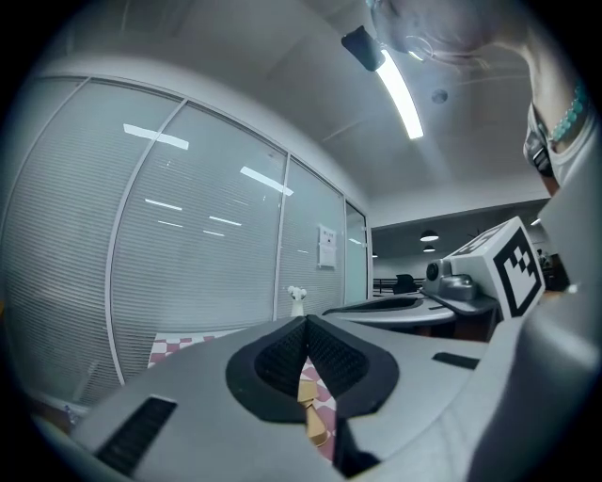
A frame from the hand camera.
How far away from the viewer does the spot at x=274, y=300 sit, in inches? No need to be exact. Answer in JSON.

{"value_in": 41}

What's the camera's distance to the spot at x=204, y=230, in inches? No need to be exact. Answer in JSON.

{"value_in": 30}

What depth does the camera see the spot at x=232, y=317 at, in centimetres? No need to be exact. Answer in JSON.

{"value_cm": 82}

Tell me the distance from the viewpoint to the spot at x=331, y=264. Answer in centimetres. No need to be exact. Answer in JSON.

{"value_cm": 163}

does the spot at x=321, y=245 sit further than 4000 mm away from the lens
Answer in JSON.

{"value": false}

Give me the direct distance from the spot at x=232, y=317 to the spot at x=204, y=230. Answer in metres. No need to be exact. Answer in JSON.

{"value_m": 0.59}

